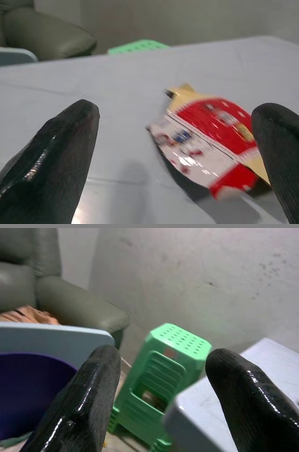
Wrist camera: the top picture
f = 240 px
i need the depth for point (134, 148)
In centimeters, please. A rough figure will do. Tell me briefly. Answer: Point (134, 148) sits about 22 centimeters away.
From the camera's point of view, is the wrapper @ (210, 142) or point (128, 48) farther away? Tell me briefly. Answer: Point (128, 48), it's more distant.
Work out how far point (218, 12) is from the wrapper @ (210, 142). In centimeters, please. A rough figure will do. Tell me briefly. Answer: Somewhere around 75 centimeters.
